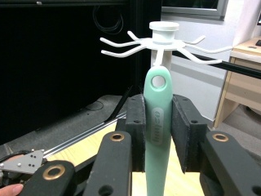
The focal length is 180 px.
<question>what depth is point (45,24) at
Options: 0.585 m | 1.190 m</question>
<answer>1.190 m</answer>
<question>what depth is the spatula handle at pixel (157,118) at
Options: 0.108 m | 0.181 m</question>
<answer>0.108 m</answer>
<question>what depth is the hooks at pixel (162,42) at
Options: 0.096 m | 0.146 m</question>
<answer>0.146 m</answer>
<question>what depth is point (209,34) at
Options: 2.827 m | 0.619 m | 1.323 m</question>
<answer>1.323 m</answer>
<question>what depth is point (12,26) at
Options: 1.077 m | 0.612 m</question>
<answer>1.077 m</answer>
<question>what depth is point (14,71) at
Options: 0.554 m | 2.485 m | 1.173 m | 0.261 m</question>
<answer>1.173 m</answer>
